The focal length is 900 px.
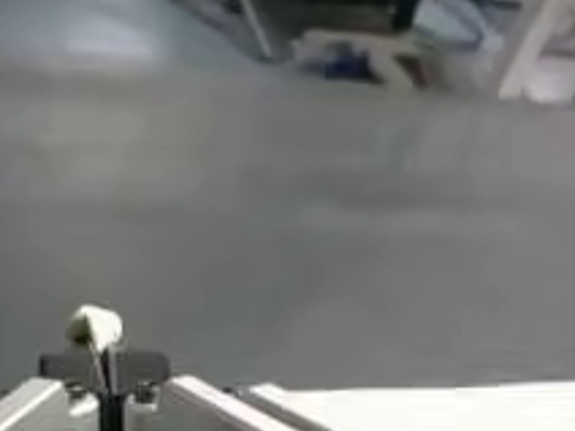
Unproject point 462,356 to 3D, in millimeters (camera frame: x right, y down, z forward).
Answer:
(59, 50, 347)

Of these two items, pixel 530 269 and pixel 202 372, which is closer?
pixel 202 372

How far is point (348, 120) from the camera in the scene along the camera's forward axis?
17.83 inches

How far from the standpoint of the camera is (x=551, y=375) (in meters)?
0.356

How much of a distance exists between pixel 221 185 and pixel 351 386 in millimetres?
105

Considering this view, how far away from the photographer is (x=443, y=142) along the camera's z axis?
18.28 inches

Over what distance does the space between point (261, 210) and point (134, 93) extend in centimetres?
8.9

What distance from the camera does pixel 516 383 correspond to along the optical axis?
34.5cm

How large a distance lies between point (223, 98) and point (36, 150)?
10.8 cm

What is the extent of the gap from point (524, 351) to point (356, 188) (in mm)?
95

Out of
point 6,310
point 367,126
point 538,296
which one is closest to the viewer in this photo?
point 6,310

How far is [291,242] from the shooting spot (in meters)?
0.366

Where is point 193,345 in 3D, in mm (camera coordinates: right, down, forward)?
(-32, 44, 306)

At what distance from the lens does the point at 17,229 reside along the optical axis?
318mm

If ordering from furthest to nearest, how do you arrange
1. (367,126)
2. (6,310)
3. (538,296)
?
(367,126) → (538,296) → (6,310)

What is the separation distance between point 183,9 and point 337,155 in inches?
78.03

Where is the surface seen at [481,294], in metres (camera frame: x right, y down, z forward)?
(0.072, 0.030, 0.379)

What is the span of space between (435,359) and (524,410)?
0.113ft

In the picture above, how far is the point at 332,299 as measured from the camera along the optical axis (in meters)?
0.347

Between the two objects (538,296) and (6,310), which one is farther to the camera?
(538,296)

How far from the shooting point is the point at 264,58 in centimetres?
220.8

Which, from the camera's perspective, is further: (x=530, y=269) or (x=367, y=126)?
(x=367, y=126)

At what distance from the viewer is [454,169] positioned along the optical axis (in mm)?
447
